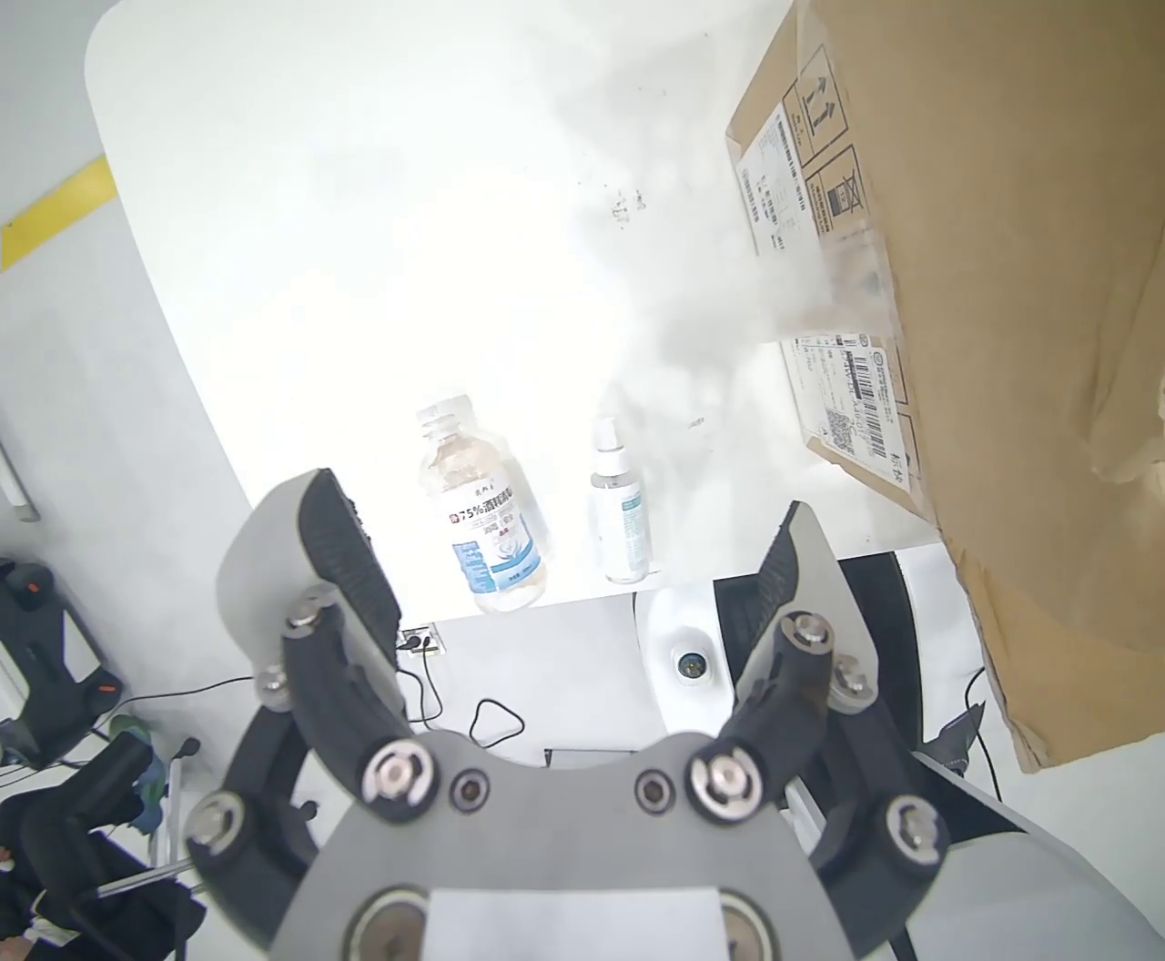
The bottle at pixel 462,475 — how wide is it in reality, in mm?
That'd be about 59 mm.
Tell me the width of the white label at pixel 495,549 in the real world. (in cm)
About 6.0 cm across.
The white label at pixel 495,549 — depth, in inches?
I'd estimate 13.5 in.
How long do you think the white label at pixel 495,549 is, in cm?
Approximately 8.9 cm.
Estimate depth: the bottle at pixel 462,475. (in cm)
About 33.3 cm from the camera.
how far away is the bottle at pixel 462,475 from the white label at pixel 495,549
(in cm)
roughly 6.3 cm
